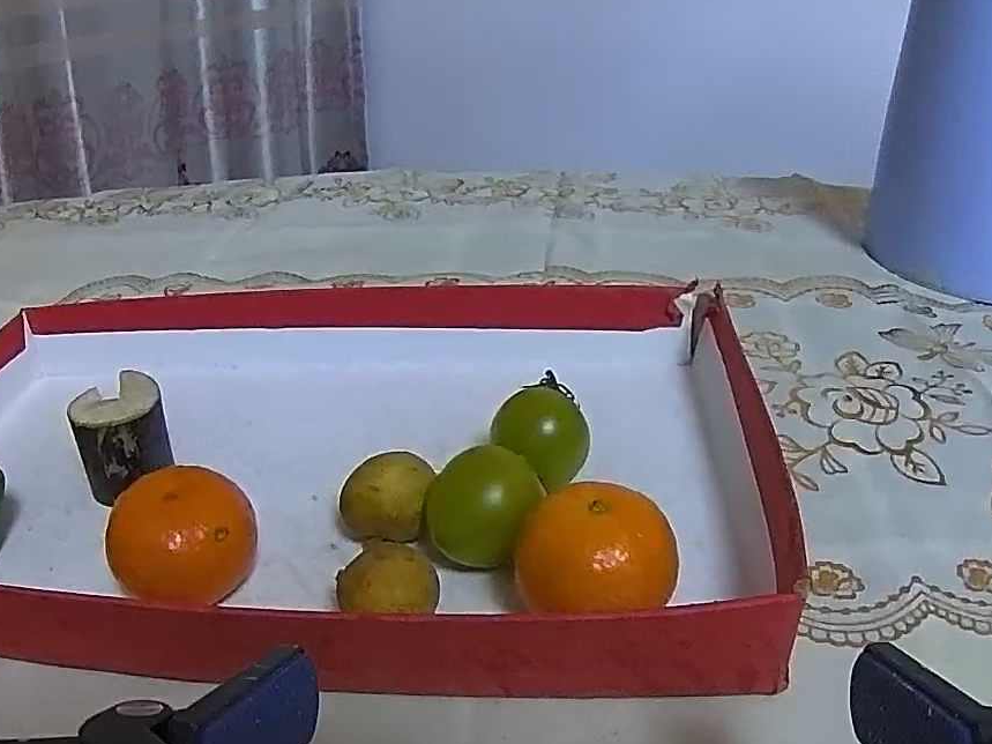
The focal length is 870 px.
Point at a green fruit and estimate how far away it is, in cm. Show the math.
Pixel: (480, 499)
Opposite edges: (450, 559), (509, 449)
Size in the image = sqrt((509 - 450)**2 + (559 - 449)**2) = 125 px
Actual size ~ 3.6 cm
Depth = focal length * actual size / size in the image = 870 * 3.6 / 125 = 25.1 cm
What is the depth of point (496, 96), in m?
1.206
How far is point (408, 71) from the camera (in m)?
1.247
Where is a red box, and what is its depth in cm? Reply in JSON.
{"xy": [269, 380], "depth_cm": 34.4}
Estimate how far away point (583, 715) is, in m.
0.208
